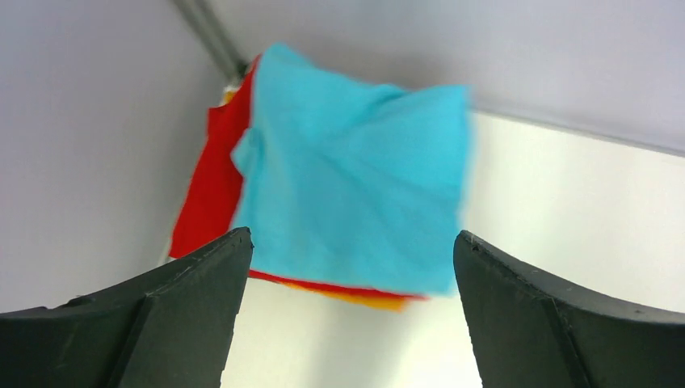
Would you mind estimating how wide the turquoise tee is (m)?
Around 0.229 m across.

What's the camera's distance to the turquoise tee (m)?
Looks like 0.337 m.

